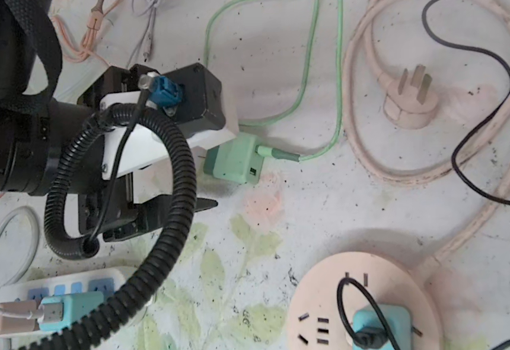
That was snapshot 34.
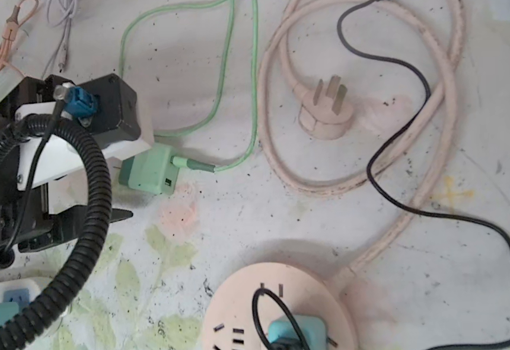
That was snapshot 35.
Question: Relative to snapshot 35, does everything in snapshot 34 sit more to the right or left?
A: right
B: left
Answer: A: right

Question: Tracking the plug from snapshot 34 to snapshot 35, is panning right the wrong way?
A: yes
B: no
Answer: A: yes

